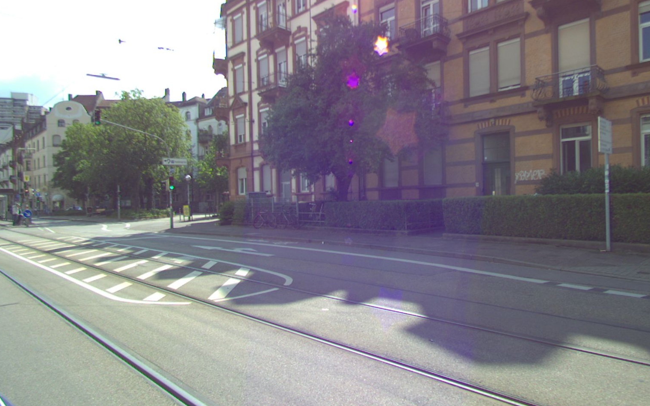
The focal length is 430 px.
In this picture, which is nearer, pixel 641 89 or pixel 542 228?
pixel 542 228

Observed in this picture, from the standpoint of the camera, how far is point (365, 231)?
52.6ft

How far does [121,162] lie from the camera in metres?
43.2

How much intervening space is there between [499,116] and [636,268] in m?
10.4

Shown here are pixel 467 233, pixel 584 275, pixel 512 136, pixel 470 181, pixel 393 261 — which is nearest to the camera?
pixel 584 275

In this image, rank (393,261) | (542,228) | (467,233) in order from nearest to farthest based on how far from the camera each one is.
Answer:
1. (393,261)
2. (542,228)
3. (467,233)

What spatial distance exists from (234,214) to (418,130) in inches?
512

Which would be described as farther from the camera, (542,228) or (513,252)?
(542,228)

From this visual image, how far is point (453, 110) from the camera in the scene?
1889 cm

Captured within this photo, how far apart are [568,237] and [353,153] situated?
7.42 metres

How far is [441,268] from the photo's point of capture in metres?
8.59

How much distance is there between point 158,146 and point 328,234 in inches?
1424

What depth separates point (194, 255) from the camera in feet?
40.7

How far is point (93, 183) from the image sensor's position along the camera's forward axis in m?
49.9

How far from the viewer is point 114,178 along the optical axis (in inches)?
1694

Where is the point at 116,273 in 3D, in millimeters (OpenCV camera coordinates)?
(-4642, 1530, 9810)

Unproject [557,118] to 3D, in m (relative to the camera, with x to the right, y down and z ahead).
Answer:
(8.78, -3.11, 15.65)

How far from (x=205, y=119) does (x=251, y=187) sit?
156 ft

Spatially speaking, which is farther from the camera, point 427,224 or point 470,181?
point 470,181

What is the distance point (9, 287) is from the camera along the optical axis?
8.36 meters

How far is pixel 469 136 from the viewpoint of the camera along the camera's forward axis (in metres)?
18.3

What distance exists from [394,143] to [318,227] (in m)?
5.71

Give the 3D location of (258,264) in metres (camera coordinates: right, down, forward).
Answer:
(-1.54, 1.40, 10.11)
